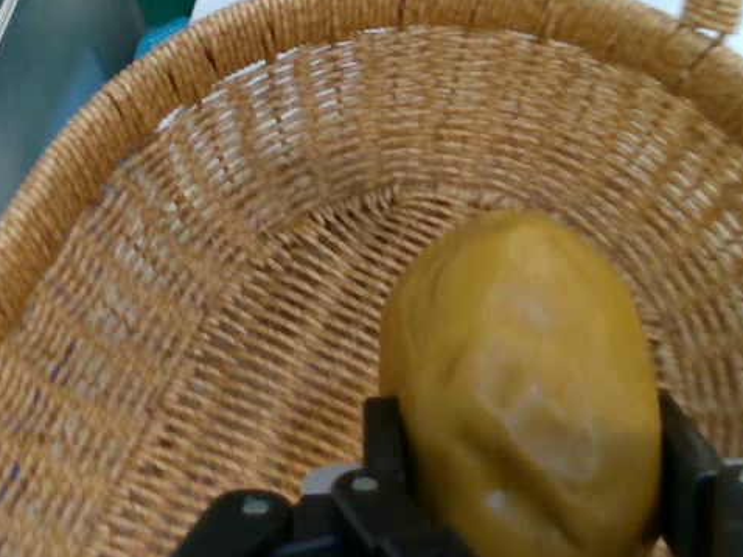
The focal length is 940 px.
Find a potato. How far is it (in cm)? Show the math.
Position in the image: (527, 402)
Opposite edges: (398, 400), (658, 400)
Span in pixels = 658 − 398 = 260 px
Actual span ≈ 4.5 cm
Distance from the camera = focal length × actual span ÷ span in pixels = 940 × 4.5 ÷ 260 = 16.3 cm
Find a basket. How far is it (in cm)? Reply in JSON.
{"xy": [187, 299], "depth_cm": 33.4}
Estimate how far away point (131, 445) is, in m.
0.315
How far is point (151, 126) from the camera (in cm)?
30.8
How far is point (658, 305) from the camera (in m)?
0.324
